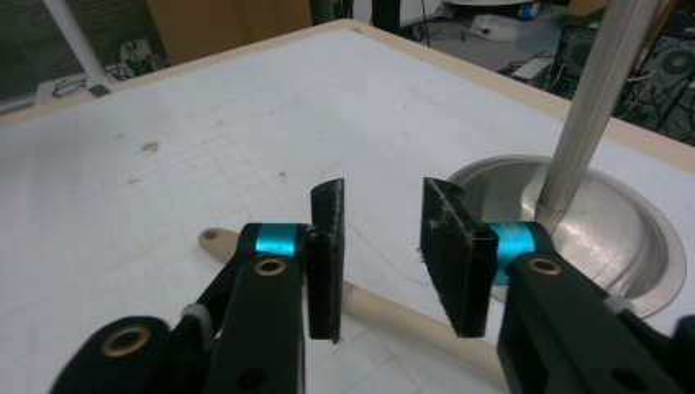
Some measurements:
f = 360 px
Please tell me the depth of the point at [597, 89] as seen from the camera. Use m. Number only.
0.169
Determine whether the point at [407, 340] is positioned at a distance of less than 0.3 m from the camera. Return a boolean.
True
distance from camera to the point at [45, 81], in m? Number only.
2.182
